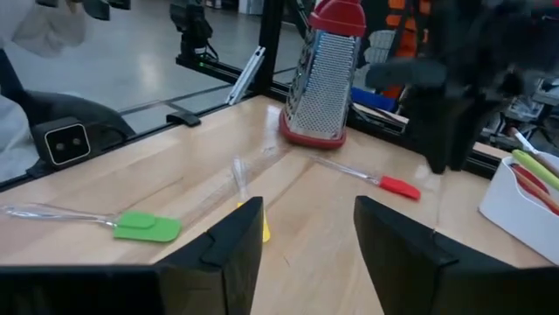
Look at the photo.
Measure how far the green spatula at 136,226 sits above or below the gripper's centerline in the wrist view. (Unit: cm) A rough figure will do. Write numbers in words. down eleven centimetres
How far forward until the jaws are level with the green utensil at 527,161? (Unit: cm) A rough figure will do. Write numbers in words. twenty-seven centimetres
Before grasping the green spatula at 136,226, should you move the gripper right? no
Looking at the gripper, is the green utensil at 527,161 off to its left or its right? right
